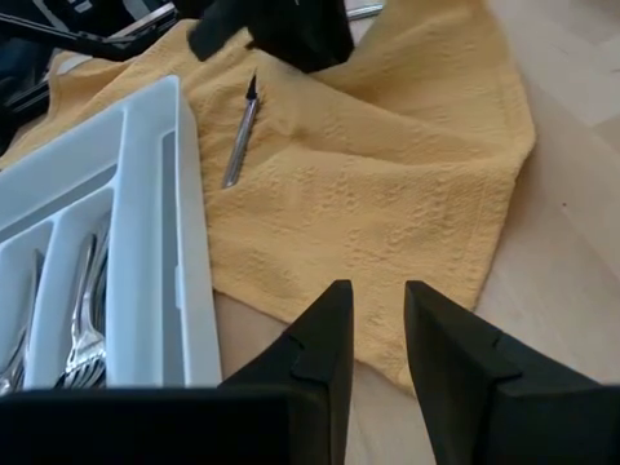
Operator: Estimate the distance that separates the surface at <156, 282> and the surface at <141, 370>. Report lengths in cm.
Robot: About 7.3 centimeters.
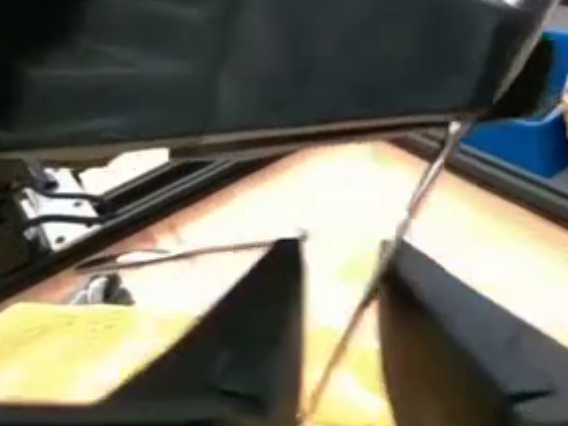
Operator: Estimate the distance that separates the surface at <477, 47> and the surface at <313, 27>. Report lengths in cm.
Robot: About 2.1 centimeters.
